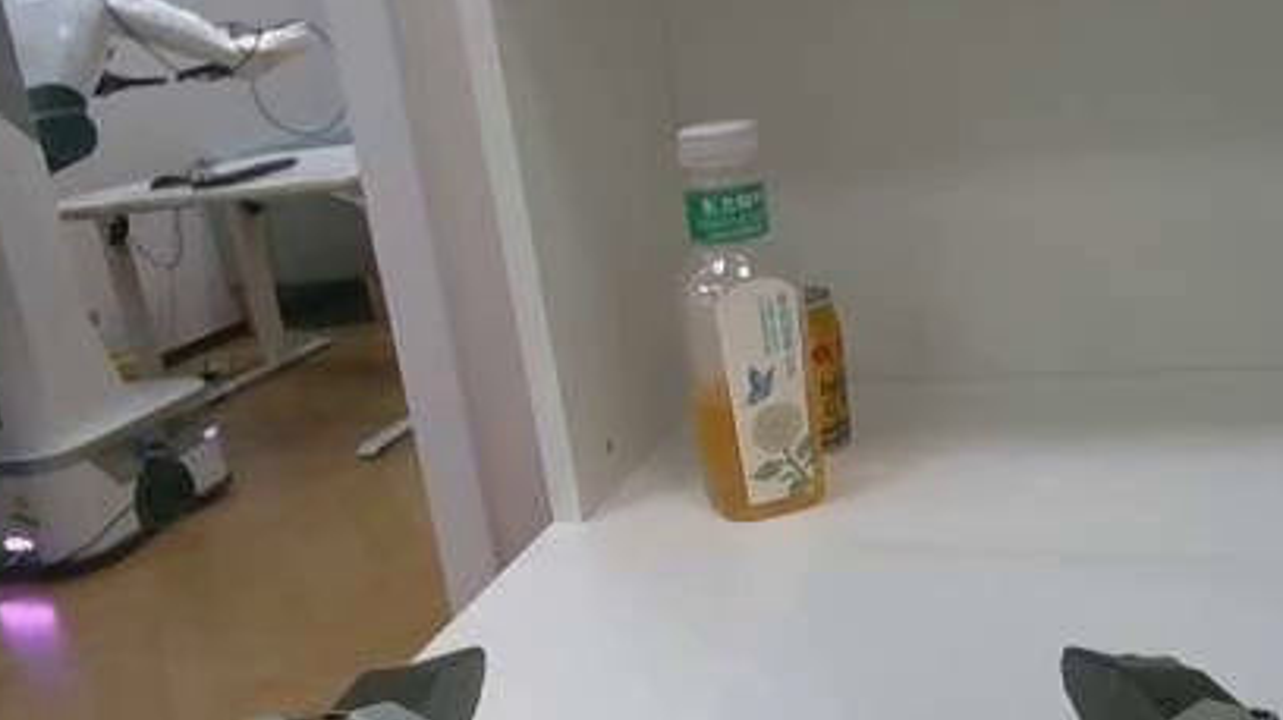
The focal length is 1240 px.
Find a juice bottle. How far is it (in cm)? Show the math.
Location: (740, 306)
Opposite edges: (720, 125), (766, 518)
Size in pixels = √((766 − 720)² + (518 − 125)²) = 396 px
Actual size ≈ 20.3 cm
Depth = focal length × actual size ÷ size in pixels = 1240 × 20.3 ÷ 396 = 63.6 cm
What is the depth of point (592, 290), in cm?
70.4
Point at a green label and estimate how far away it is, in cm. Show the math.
Location: (724, 215)
Opposite edges: (688, 220), (766, 208)
Size in pixels = √((766 − 688)² + (220 − 208)²) = 79 px
Actual size ≈ 3.9 cm
Depth = focal length × actual size ÷ size in pixels = 1240 × 3.9 ÷ 79 = 61.2 cm
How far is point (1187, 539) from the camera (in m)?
0.568
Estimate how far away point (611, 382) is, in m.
0.724
